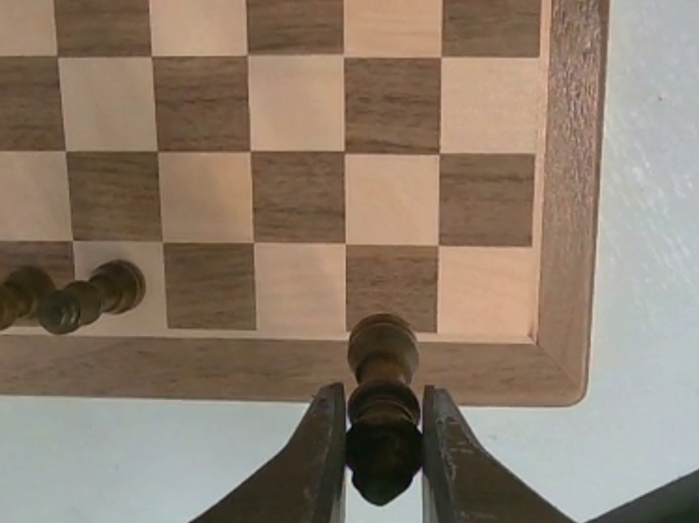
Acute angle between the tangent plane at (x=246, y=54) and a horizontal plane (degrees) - 0 deg
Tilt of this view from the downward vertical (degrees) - 10 deg
